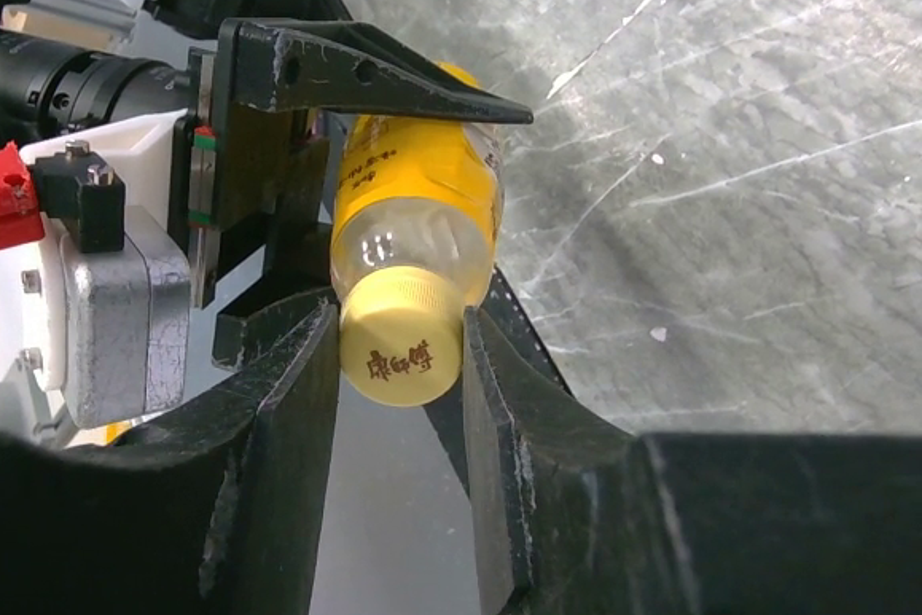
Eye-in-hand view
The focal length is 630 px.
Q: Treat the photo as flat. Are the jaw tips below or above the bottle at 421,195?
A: Below.
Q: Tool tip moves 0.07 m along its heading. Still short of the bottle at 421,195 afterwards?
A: No.
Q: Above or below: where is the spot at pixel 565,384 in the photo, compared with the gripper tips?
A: Below.
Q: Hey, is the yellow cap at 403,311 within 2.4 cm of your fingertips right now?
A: Yes.
